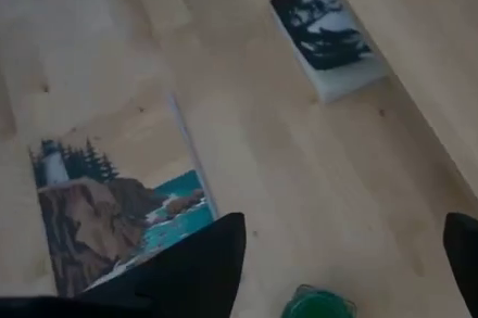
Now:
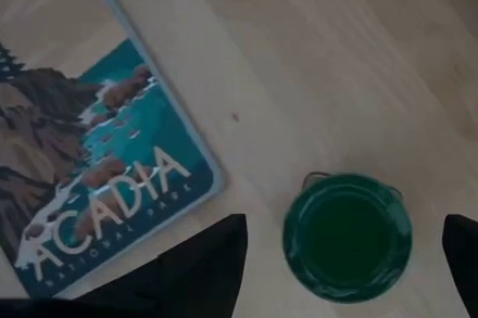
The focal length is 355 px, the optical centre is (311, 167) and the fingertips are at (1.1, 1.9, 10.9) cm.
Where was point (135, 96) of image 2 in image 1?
[189, 208]
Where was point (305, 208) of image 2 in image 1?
[295, 307]
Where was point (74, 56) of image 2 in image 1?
[154, 174]
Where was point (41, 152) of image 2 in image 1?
[112, 236]
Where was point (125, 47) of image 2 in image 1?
[190, 174]
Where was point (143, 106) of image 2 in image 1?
[194, 216]
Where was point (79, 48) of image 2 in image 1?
[159, 170]
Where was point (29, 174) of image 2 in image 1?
[99, 251]
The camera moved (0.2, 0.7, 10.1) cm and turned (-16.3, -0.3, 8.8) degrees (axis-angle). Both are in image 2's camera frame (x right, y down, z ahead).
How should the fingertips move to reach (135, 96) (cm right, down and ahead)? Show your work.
Match in image 1: (189, 208)
Lens distortion: small
With the camera's turn undone = (189, 208) rotated by (16.3, 0.3, -8.8) degrees = (191, 125)
Disparity in x = 191 - 135 = 56 px
Pixels from centre = 191 - 311 = -120 px
Depth = (focal length * move right - pixels from centre * move ahead) / disparity = (355 * 0.2 - (-120) * 10.1) / 56 = (71 - (-1212)) / 56 = 1283 / 56 = 22.9 cm
Right of the camera ~ -11.5 cm
Down from the camera ~ -4.7 cm
From the fingertips = (right, down, depth) - fingertips = (-11.5, -4.7, 22.9) - (1.1, 1.9, 10.9) = (-12.6, -6.6, 12.0) cm
Is that point where the fingertips would close? no
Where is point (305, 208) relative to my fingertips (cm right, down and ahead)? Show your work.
Match in image 1: (295, 307)
Lens distortion: small
With the camera's turn undone = (295, 307) rotated by (16.3, 0.3, -8.8) degrees = (311, 200)
Disparity in y = 200 - 208 = -8 px, too small to triangulate
Depth by eye ~ 12.5 cm
Right of the camera = (x - centre x) * depth / focal length = (305 - 311) * 12.5 / 355 = -0.2 cm
Down from the camera = (y - centre y) * depth / focal length = (208 - 167) * 12.5 / 355 = 1.4 cm
From the fingertips = (right, down, depth) - fingertips = (-0.2, 1.4, 12.5) - (1.1, 1.9, 10.9) = (-1.3, -0.5, 1.6) cm
Is that point where the fingertips would close? no
